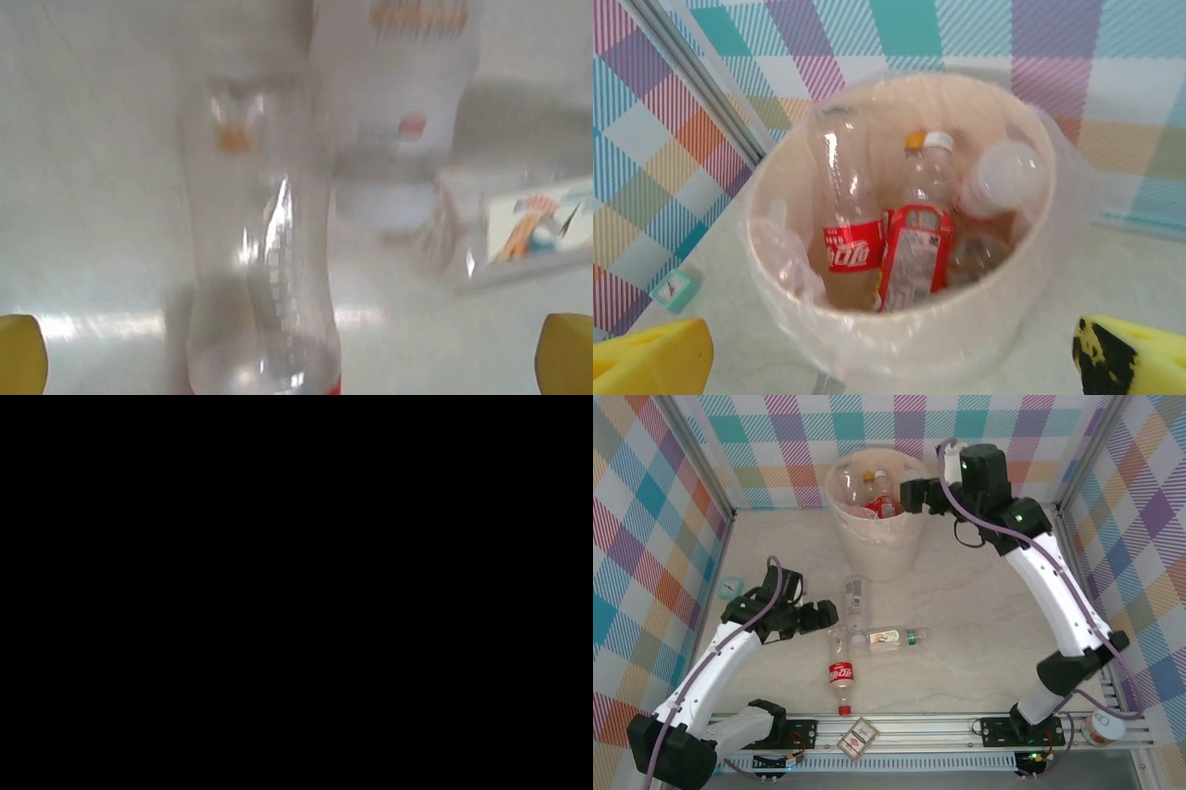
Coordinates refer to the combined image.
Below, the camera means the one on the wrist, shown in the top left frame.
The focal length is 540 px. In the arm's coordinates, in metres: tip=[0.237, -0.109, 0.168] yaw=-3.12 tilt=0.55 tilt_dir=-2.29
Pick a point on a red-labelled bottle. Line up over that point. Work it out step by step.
Red-labelled bottle: at (262, 261)
Where the gripper would land: (156, 205)
Gap right in the picture ≈ 0.036 m
Gap up in the picture ≈ -0.021 m
Picture right, in the arm's axes = (cos(yaw), sin(yaw)) = (cos(-3.12), sin(-3.12)) = (-1.000, -0.022)
Picture up, in the arm's axes = (-sin(yaw), cos(yaw)) = (0.022, -1.000)
Move = gap right × picture right + gap up × picture up = 0.036 × (-1.000, -0.022) + (-0.021) × (0.022, -1.000) = (-0.036, 0.020) m
Target = tip + move = (0.237, -0.109) + (-0.036, 0.020) = (0.201, -0.089) m
Distance to move = √((-0.036)² + 0.020²) = 0.041 m
Lined up to begin with (within 0.02 m)? 0.041 ≥ 0.02, so no
